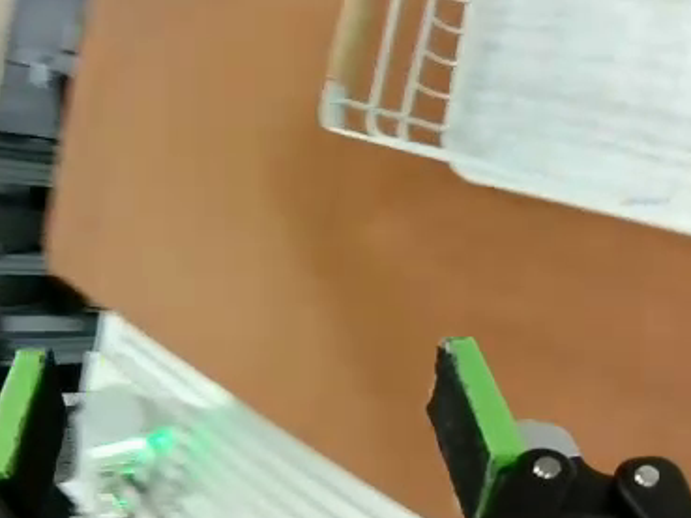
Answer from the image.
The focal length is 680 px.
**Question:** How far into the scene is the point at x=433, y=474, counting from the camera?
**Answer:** About 0.519 m.

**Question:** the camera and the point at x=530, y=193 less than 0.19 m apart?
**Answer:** No.

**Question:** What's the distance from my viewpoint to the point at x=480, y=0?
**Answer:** About 0.505 m.

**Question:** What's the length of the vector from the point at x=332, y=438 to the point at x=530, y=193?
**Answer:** About 0.278 m.

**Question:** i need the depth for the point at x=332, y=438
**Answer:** About 0.591 m.

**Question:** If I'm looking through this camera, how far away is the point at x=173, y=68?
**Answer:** About 0.775 m.

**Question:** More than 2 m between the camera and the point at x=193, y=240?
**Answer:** No.

